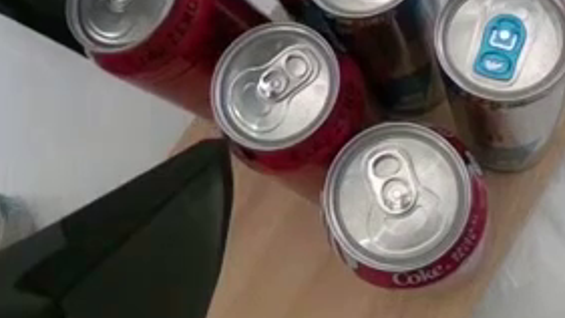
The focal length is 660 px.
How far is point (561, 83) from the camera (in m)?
0.243
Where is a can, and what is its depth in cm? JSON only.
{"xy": [159, 17], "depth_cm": 26.0}
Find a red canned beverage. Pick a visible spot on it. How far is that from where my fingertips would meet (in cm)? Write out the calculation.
Where the fingertips would meet: pixel (438, 181), depth: about 10.9 cm
Red canned beverage: pixel (405, 194), depth: about 23.8 cm
Forward = object depth - fingertip depth = 23.8 - 10.9 = 12.9 cm
Right of the fingertips: about 0.0 cm
Down from the fingertips: about 2.7 cm
Straight-line distance = sqrt(forward^2 + right^2 + down^2) = sqrt(12.9^2 + 0.0^2 + 2.7^2) = 13.2 cm
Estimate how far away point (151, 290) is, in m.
0.074
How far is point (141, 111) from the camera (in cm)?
46.2
